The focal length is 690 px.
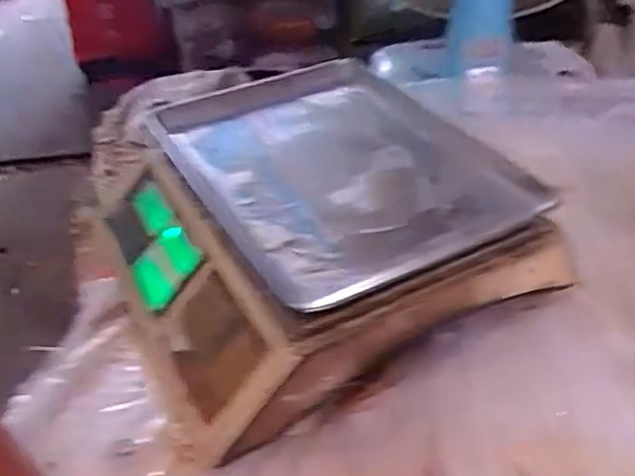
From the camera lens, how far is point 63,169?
159.4 centimetres

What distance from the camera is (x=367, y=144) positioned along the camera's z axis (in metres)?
0.636

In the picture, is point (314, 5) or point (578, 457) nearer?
point (578, 457)

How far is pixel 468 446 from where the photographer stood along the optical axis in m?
0.471

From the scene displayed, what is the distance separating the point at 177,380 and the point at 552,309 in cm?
29.4

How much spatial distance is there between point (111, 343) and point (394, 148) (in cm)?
29.8

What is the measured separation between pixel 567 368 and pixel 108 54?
1.738 m

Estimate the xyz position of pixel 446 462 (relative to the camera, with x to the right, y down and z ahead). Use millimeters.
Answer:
(88, 153, 464)

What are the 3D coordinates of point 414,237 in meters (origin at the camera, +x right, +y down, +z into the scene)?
(0.073, -0.001, 0.512)

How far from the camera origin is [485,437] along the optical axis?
18.67 inches

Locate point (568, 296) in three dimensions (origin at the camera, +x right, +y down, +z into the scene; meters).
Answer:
(0.208, 0.048, 0.560)

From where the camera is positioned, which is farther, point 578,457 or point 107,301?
point 107,301

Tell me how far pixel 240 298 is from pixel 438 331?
0.498 ft

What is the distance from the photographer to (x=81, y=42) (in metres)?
2.010

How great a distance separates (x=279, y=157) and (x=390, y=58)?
0.456m

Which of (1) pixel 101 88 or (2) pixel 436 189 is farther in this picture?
(1) pixel 101 88

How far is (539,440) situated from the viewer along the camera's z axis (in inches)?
18.52

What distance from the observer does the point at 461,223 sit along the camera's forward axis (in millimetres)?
513

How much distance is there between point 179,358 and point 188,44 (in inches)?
52.56

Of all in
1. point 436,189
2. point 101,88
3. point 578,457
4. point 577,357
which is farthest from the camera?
point 101,88

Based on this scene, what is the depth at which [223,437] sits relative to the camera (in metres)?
0.473

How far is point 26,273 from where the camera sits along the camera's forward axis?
1364mm

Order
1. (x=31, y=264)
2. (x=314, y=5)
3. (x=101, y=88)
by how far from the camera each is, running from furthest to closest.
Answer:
(x=101, y=88) → (x=314, y=5) → (x=31, y=264)
